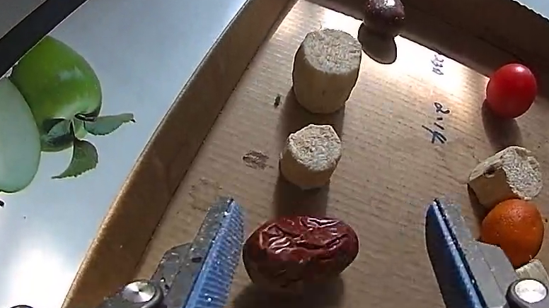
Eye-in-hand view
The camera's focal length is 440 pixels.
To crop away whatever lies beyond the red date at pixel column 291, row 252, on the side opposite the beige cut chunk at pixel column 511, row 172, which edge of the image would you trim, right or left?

Left

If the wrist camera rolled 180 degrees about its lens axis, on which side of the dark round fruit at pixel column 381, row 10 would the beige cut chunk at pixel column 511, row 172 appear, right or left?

Left

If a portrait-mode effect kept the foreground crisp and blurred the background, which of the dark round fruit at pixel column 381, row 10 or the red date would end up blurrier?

The dark round fruit

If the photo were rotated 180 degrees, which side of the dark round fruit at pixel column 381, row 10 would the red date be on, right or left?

Right

